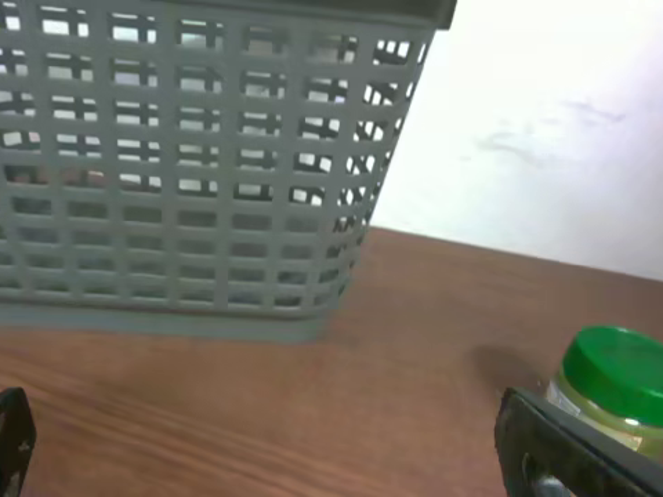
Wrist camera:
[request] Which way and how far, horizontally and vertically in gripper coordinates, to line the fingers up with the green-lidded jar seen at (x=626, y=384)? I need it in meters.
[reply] 0.209 m right, 0.110 m down
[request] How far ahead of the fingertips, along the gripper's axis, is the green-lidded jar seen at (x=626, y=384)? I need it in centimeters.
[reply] Approx. 13.3 cm
